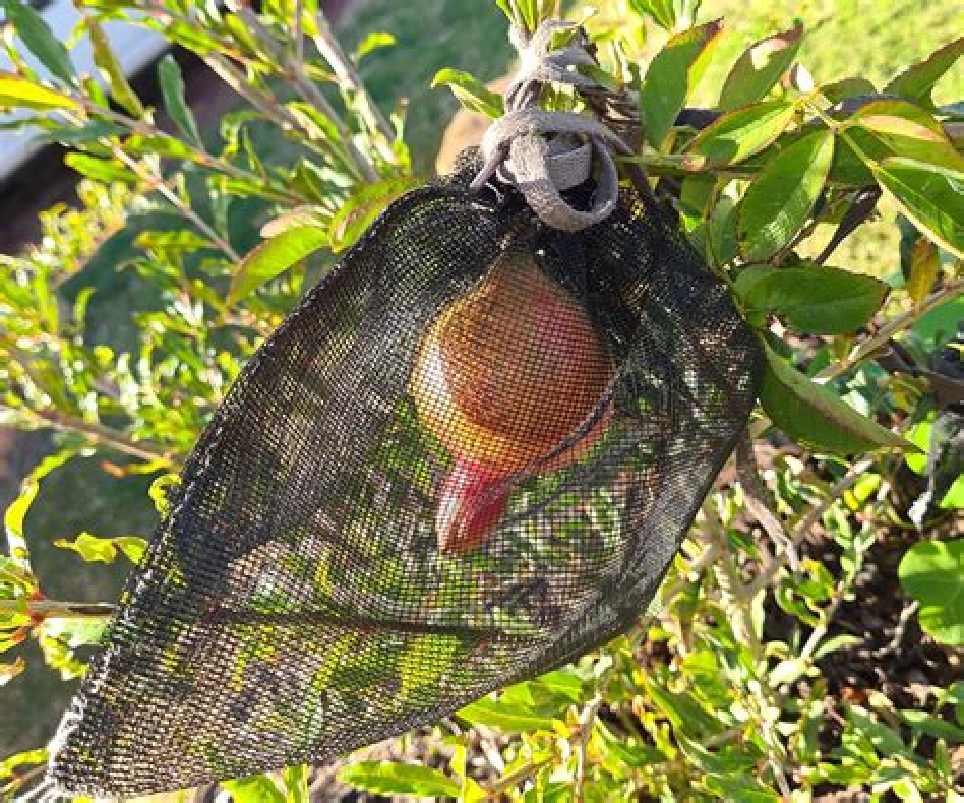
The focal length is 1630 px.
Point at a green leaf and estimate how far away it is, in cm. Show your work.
Pixel: (818, 413)
Edge pixels: (763, 381), (914, 448)
Size in pixels = √((914 - 763)² + (448 - 381)²) = 165 px
Actual size ≈ 4.8 cm
Depth = focal length · actual size / size in pixels = 1630 · 4.8 / 165 = 47.4 cm
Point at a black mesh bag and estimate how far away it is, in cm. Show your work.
Pixel: (417, 488)
Edge pixels: (64, 787), (692, 257)
Size in pixels = √((692 - 64)² + (787 - 257)²) = 822 px
Actual size ≈ 23.5 cm
Depth = focal length · actual size / size in pixels = 1630 · 23.5 / 822 = 46.6 cm
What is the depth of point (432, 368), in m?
0.466
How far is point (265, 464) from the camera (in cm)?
45.5
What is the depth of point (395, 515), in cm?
46.7
